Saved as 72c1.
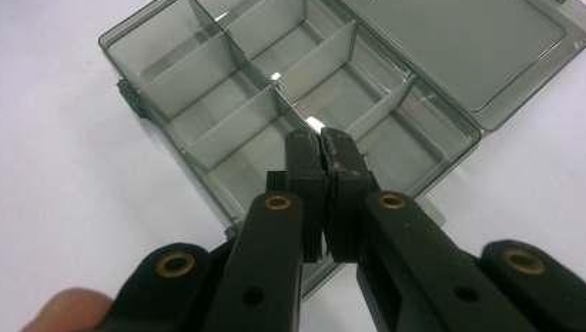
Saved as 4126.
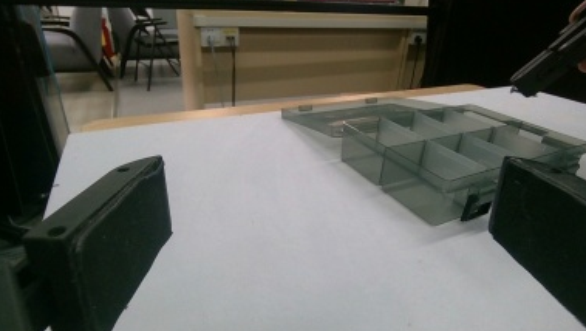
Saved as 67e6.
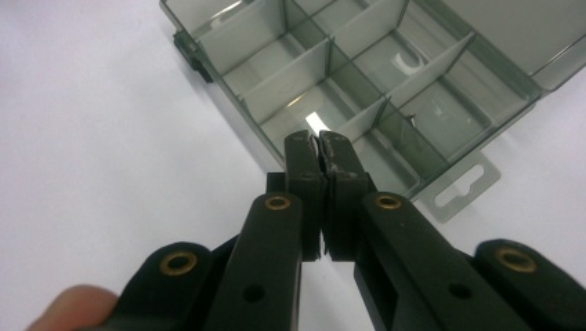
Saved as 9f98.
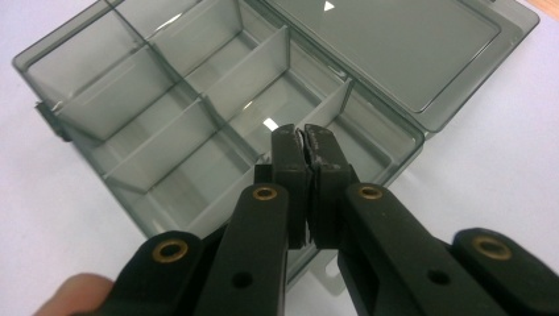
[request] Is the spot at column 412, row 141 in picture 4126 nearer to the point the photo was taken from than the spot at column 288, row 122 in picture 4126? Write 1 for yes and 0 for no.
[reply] 1
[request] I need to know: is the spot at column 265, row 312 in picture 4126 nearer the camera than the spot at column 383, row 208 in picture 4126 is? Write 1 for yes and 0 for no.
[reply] 1
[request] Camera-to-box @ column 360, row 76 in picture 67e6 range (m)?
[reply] 0.167 m
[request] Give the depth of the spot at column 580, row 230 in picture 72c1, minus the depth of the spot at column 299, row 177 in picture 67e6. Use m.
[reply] 0.103 m
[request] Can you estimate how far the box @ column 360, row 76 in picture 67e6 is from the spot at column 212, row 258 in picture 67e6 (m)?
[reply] 0.137 m
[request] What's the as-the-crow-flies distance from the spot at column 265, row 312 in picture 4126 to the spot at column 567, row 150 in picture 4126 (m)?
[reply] 0.297 m
